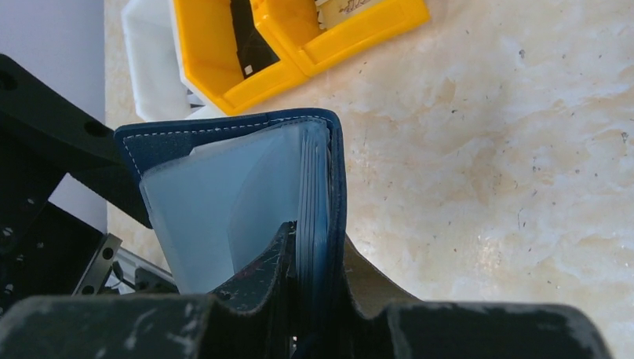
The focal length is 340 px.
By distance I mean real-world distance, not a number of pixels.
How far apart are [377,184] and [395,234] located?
0.048m

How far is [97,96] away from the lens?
0.714 m

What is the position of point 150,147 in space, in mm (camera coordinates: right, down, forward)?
(-62, -12, 128)

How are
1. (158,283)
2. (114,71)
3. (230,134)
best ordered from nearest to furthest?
1. (230,134)
2. (158,283)
3. (114,71)

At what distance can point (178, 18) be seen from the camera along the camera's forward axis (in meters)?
0.360

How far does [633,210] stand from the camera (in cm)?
20.6

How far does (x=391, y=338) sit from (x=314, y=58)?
29.9 cm

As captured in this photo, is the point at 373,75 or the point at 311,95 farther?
the point at 311,95

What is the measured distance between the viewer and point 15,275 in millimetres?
144

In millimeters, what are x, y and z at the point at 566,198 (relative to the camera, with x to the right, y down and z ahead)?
(171, 13, 227)

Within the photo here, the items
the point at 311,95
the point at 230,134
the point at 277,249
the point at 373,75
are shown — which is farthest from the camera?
the point at 311,95

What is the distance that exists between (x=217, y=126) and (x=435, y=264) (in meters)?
0.231

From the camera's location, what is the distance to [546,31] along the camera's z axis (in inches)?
9.03

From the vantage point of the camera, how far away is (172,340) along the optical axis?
31mm

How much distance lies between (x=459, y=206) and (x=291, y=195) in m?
0.189

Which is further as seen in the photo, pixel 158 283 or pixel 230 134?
pixel 158 283

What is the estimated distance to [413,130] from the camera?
292mm

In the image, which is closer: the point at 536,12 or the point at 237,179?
the point at 237,179

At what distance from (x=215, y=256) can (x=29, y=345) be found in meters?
0.120

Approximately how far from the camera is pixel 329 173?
11.1 cm

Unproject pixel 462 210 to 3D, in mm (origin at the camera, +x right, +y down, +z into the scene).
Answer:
(117, 25, 270)

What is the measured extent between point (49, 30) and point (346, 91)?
650 millimetres

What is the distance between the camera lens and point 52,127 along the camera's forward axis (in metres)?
0.132
